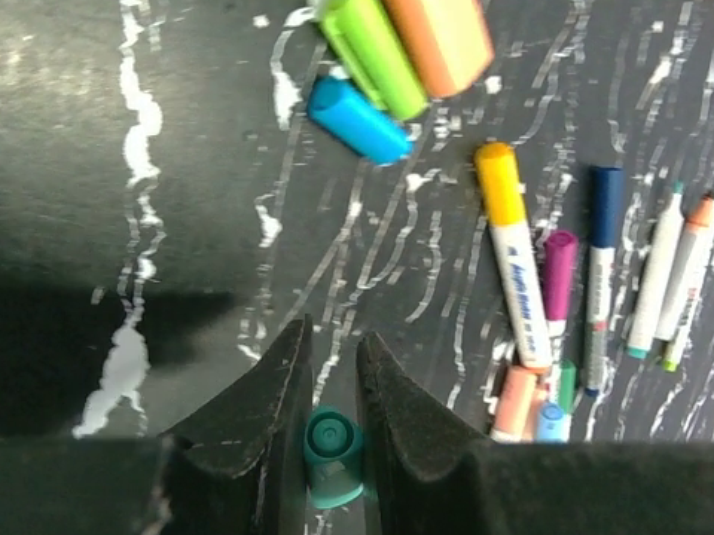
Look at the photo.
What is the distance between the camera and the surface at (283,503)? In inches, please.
~3.0 inches
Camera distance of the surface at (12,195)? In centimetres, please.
~11.0 centimetres
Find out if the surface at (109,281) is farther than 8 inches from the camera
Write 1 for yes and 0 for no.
0
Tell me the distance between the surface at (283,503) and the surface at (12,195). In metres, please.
~0.080 metres
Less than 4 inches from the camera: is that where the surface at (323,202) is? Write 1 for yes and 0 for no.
0
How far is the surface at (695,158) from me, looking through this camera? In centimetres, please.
~37.2 centimetres
